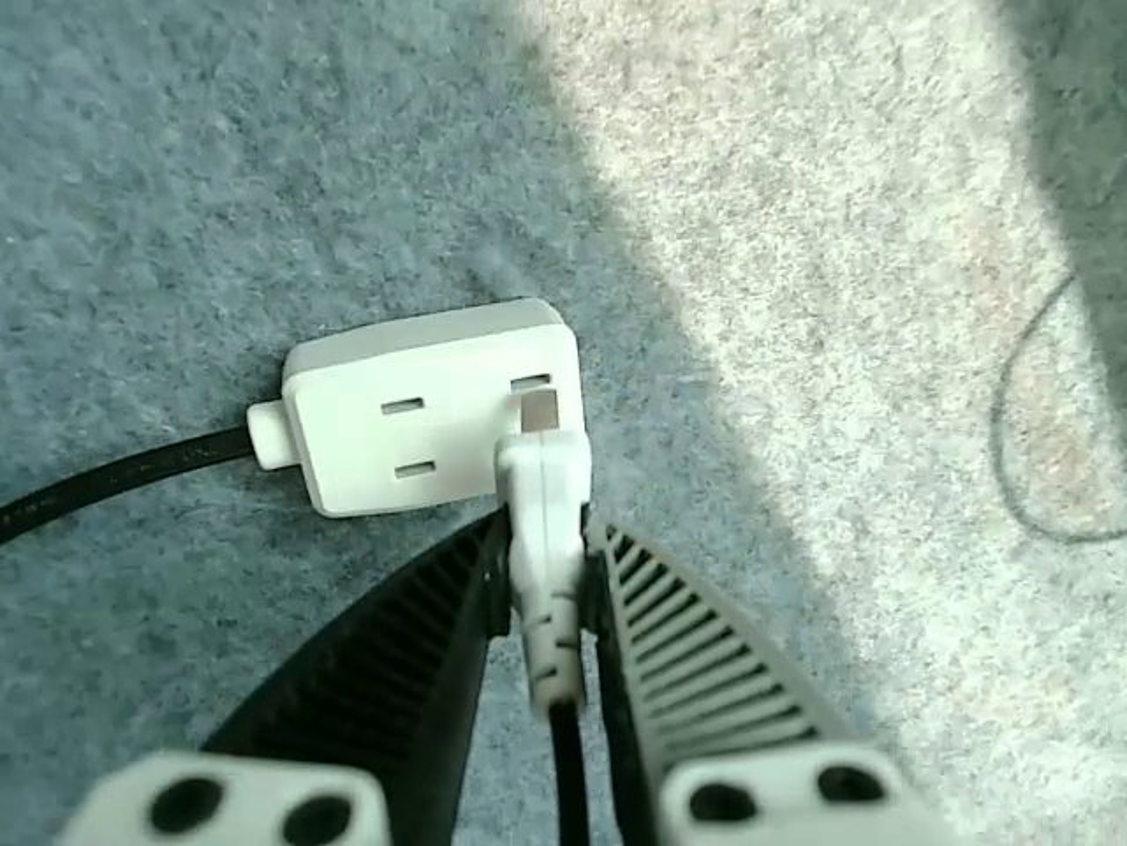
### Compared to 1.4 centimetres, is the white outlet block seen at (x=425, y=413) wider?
Yes.

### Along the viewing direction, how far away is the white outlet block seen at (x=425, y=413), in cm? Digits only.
13.5

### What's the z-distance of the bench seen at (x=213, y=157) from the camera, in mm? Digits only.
129

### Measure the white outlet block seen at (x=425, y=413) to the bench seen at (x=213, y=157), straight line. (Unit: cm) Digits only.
5.3

